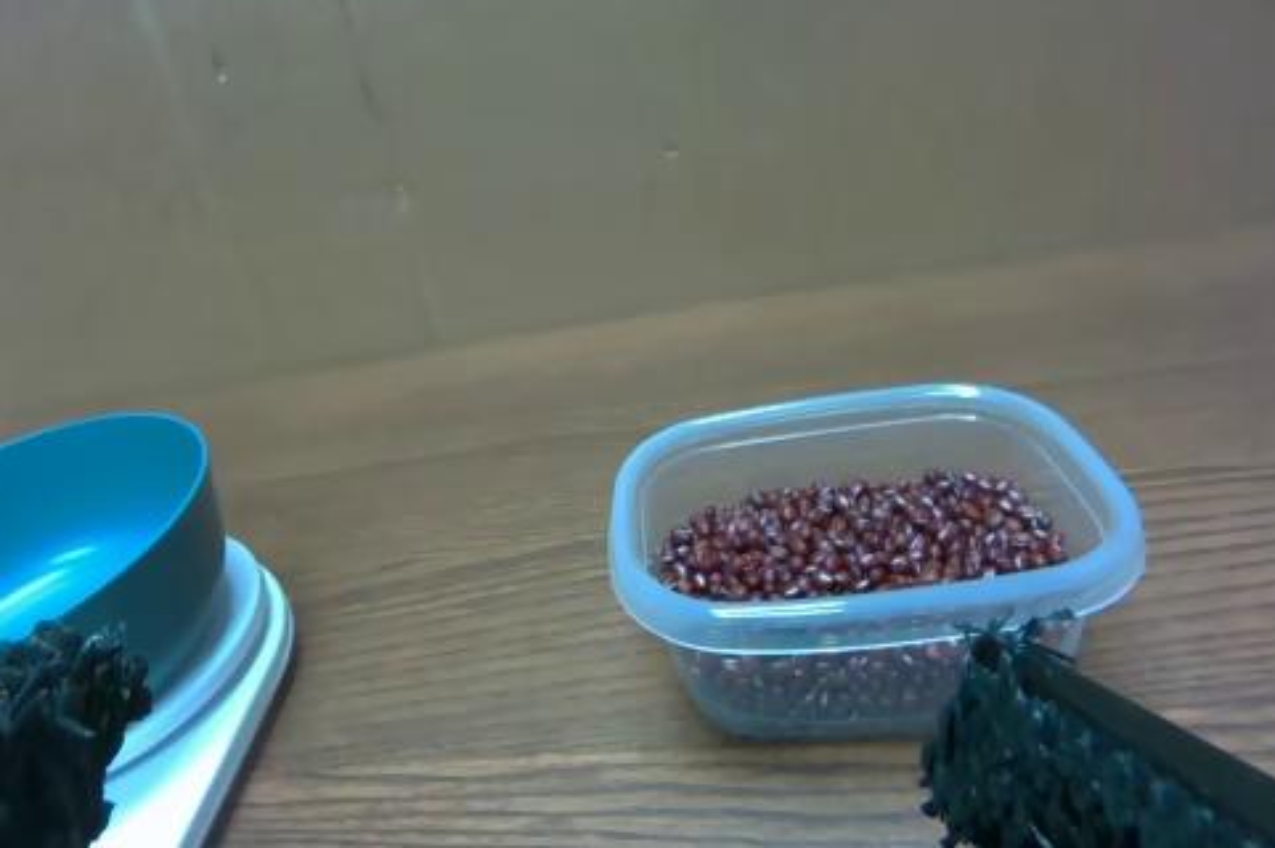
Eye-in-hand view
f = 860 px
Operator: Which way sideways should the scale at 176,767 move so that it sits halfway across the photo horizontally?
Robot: right
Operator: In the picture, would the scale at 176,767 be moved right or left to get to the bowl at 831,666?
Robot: right
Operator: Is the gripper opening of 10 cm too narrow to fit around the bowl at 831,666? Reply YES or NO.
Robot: YES
